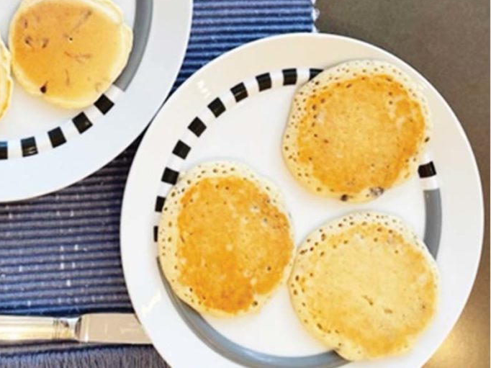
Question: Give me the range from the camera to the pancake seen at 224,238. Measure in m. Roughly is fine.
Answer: It's roughly 0.77m from the lens.

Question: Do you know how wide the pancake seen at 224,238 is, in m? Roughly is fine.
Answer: Approximately 0.08m.

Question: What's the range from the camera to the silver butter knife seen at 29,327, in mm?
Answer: Maybe 778mm.

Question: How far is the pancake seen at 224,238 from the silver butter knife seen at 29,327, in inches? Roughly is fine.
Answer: 5in

